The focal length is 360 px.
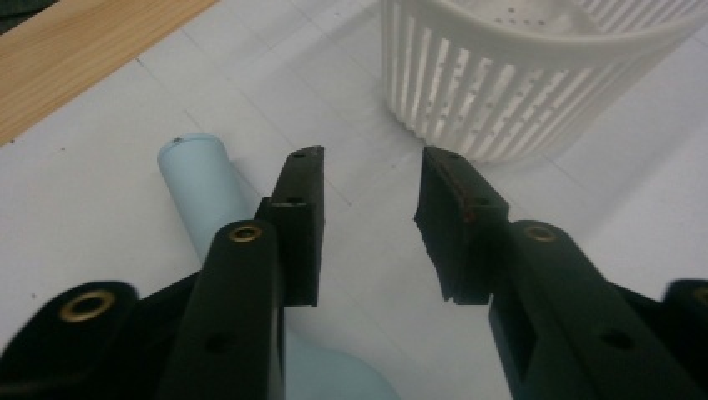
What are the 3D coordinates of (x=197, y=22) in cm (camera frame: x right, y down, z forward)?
(-9.3, -10.7, 21.6)

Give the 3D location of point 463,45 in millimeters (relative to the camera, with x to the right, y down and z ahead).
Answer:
(33, -46, 108)

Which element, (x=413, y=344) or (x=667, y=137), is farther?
(x=667, y=137)

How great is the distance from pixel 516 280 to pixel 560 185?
13.0 cm

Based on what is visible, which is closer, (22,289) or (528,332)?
(528,332)

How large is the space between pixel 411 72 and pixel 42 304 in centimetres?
19.4

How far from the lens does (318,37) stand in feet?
0.689

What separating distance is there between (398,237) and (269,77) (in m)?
0.114

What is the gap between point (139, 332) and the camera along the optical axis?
0.205ft

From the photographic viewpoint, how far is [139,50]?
0.709 ft

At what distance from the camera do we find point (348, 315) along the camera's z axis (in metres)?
0.161

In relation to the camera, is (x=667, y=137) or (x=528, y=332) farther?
(x=667, y=137)

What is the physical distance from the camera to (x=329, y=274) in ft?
0.547

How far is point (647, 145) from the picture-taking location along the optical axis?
0.604 feet

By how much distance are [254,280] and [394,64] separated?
113mm

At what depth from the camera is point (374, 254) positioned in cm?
16.9

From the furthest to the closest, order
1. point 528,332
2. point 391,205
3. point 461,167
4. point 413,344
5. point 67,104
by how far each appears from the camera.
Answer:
point 67,104
point 391,205
point 413,344
point 461,167
point 528,332

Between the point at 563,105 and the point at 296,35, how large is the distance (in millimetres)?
150

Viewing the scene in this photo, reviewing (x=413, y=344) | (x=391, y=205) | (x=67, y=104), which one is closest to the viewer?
(x=413, y=344)

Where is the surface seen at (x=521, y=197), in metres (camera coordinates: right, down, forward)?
(0.083, -0.001, 0.177)

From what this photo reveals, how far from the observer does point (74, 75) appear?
222mm

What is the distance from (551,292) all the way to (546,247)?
0.015 m

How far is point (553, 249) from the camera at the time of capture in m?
0.073
